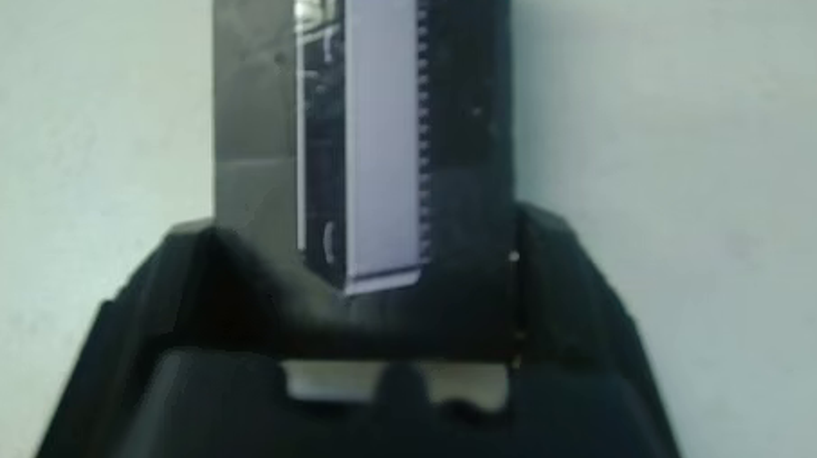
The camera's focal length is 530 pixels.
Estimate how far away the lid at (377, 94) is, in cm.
9.6
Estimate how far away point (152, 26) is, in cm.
15.6
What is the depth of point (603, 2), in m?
0.141
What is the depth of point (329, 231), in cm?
9.3
